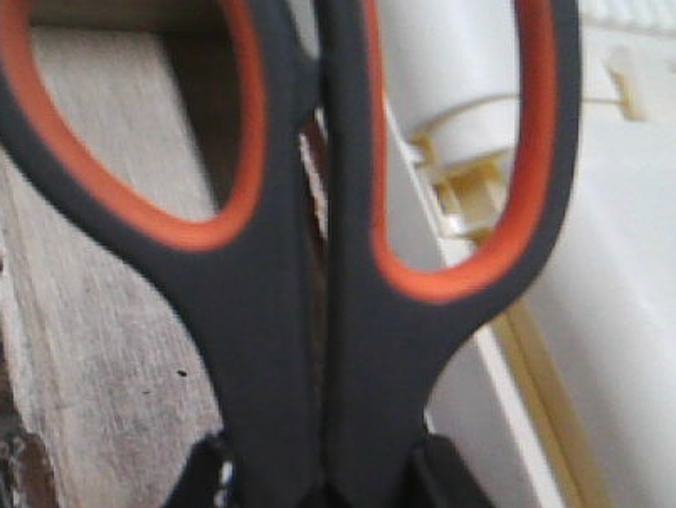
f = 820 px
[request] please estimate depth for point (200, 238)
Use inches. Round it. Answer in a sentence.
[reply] The depth is 4 inches.
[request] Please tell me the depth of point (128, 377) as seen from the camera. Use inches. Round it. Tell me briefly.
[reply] 10 inches from the camera.
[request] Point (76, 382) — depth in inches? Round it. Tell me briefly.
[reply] Roughly 10 inches.
